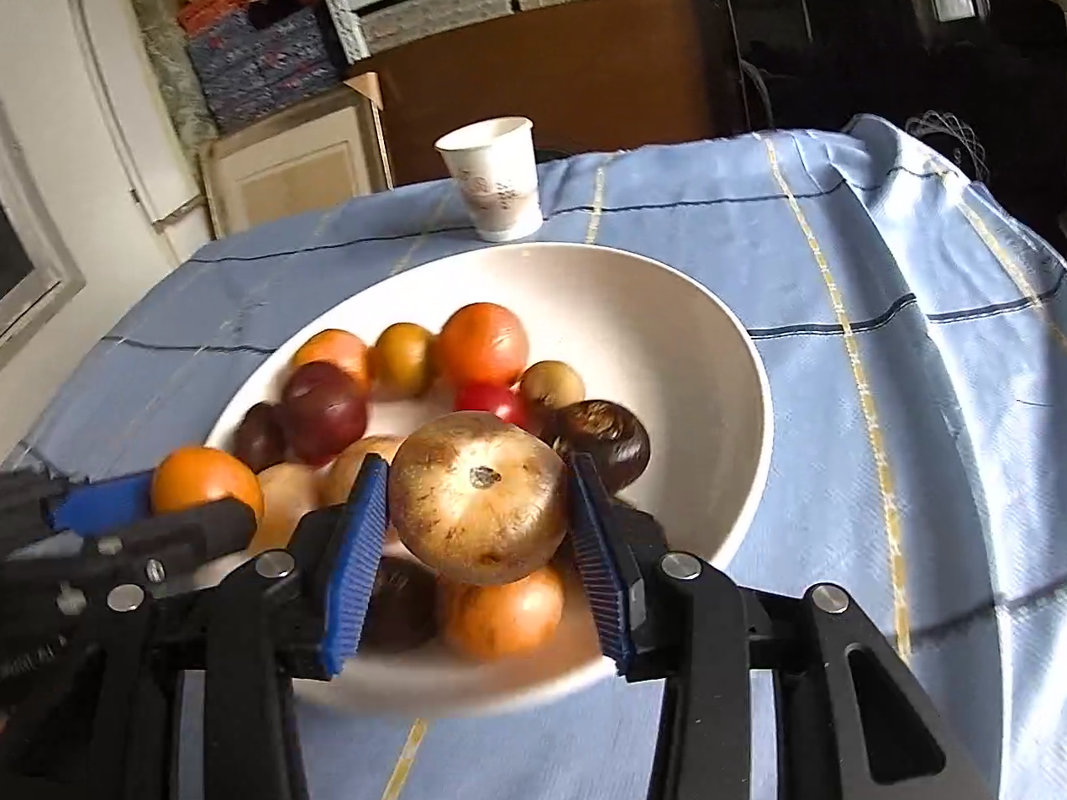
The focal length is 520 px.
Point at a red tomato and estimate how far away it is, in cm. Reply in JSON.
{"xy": [506, 399], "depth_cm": 21.2}
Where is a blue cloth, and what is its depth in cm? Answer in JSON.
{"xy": [906, 384], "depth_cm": 17.5}
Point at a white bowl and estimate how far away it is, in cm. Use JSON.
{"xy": [650, 342], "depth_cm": 24.2}
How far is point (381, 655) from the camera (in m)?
0.14
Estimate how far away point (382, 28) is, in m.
1.16
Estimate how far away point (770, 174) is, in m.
0.37
